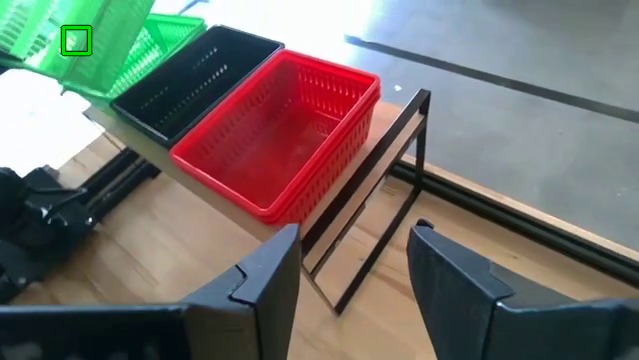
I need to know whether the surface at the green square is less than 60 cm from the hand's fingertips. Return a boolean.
True

